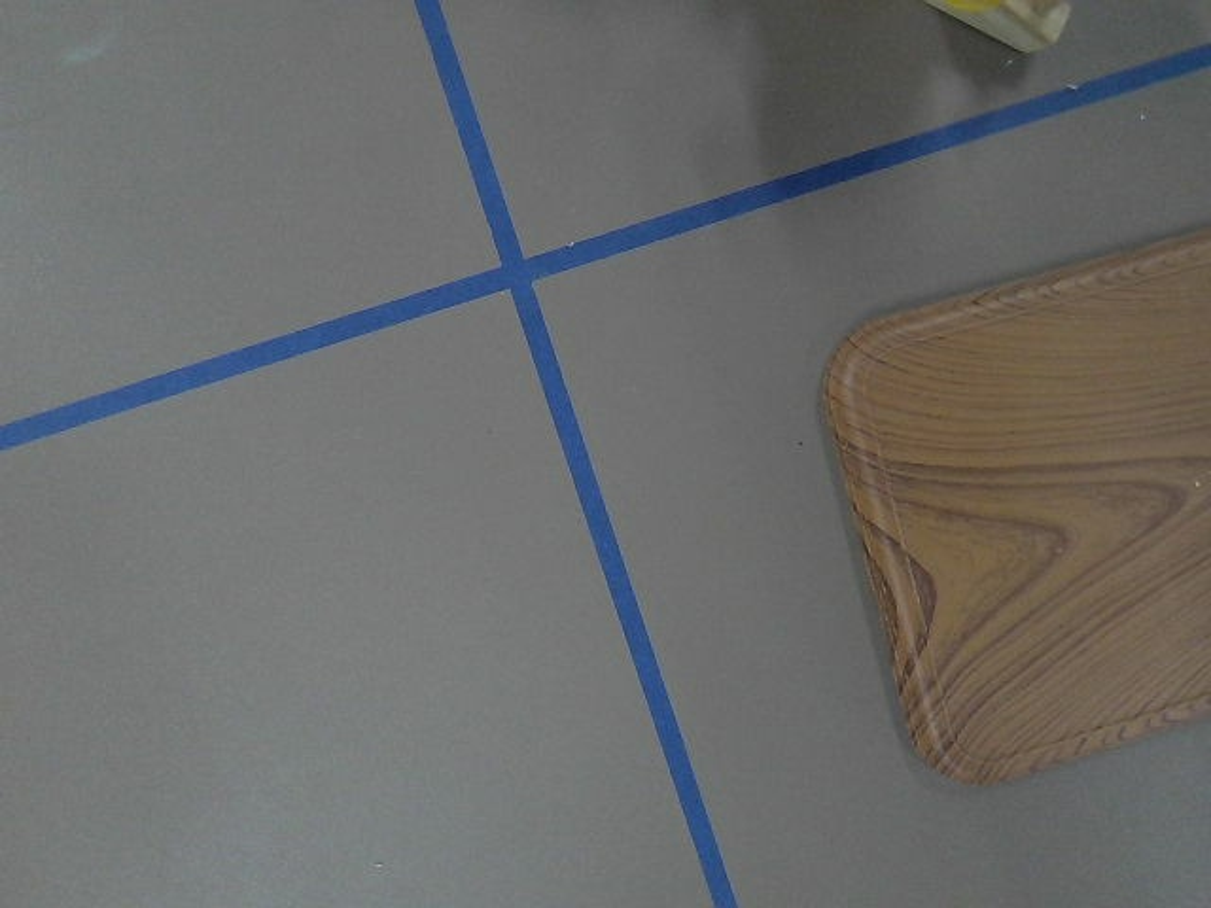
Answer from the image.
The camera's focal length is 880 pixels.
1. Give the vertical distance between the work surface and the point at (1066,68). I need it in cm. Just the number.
0.0
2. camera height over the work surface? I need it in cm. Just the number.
39.5
